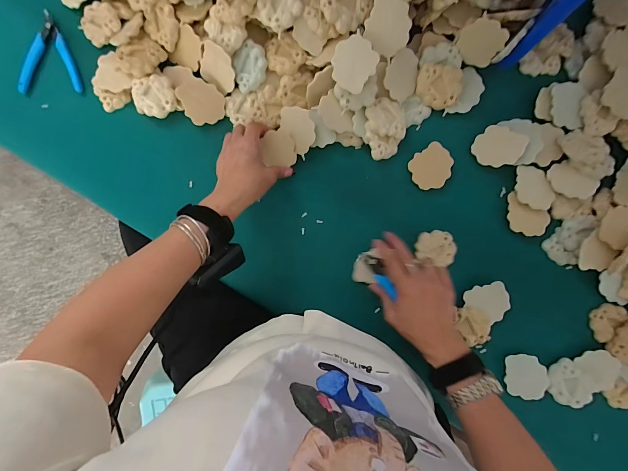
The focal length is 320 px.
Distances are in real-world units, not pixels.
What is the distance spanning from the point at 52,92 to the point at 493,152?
0.648 m

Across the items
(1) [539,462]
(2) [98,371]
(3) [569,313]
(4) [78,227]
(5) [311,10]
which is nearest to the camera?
(2) [98,371]

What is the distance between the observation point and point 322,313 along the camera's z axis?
391 millimetres

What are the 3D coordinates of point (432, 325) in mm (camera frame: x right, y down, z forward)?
(143, 109, 391)

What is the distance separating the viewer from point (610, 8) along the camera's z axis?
450 mm

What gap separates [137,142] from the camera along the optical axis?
0.485 m

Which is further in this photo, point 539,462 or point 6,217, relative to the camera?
point 6,217

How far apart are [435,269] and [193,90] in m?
0.419

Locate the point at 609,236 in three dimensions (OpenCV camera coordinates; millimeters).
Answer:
(386, 1, 423)

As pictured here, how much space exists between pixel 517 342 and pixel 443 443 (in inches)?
11.96

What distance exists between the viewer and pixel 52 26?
1.581 feet

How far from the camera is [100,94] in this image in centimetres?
47.7

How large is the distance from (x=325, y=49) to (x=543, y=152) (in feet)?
1.089

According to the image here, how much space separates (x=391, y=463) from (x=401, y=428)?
1.84 inches

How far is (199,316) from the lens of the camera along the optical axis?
455 millimetres

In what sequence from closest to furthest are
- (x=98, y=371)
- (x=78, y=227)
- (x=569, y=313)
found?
(x=98, y=371), (x=569, y=313), (x=78, y=227)

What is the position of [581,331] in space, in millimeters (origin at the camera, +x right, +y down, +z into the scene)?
(376, 135, 455)

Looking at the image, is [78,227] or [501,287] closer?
[501,287]

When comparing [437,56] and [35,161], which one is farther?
[35,161]

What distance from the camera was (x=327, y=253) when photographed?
1.581 ft

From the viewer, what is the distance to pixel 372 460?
0.170m

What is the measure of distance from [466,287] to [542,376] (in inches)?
6.30

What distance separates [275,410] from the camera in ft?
0.572
